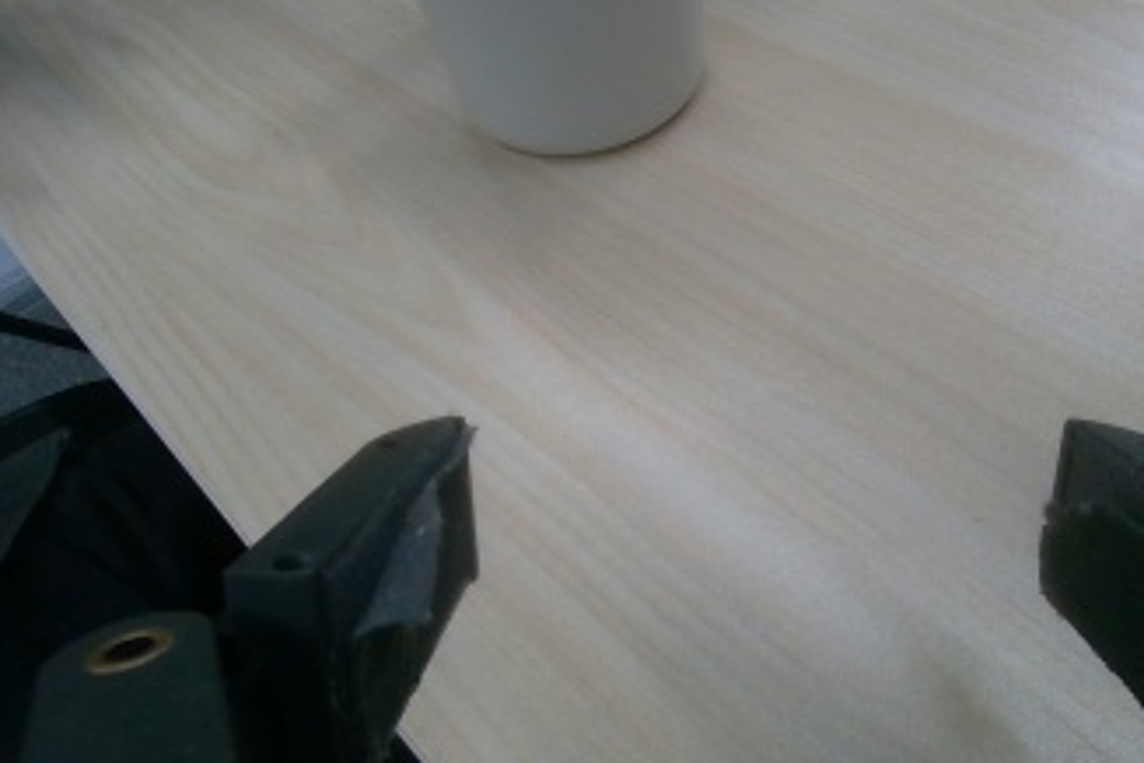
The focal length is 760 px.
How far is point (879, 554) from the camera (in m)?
0.136
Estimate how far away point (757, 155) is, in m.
0.195
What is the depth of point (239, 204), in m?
0.205
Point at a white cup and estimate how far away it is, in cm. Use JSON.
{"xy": [572, 57], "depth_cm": 17.8}
